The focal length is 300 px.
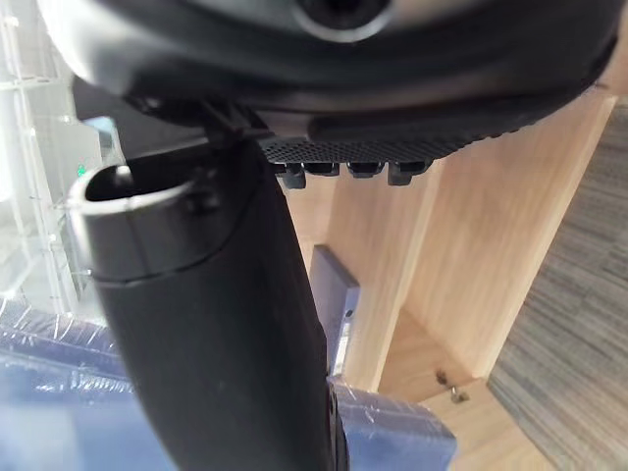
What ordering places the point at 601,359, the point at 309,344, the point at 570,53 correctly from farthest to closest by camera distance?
the point at 601,359, the point at 309,344, the point at 570,53

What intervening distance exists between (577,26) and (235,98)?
0.055 metres

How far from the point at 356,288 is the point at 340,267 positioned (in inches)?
3.60

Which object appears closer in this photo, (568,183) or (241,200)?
(241,200)

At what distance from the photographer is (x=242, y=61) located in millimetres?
45

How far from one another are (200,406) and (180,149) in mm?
54

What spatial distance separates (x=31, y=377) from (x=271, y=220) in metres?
0.181

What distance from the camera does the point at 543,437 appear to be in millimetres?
740

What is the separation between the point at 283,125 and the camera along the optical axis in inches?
2.37

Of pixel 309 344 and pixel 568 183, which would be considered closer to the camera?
pixel 309 344

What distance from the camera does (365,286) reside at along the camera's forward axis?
67.2cm

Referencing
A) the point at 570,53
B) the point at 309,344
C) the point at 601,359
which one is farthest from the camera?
the point at 601,359

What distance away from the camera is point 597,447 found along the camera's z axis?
635mm

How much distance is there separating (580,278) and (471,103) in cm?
84.2

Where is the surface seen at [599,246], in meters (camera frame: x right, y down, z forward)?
(0.606, 0.011, 0.637)

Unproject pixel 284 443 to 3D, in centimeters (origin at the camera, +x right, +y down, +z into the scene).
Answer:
(-0.9, 4.8, 7.1)

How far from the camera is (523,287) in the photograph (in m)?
0.734

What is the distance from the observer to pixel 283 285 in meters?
0.066

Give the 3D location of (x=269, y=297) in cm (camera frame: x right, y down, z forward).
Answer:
(-1.1, 1.2, 6.3)

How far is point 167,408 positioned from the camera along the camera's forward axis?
65mm

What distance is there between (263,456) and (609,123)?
2.909ft

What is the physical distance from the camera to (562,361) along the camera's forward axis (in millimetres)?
702

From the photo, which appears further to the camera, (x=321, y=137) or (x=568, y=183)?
(x=568, y=183)
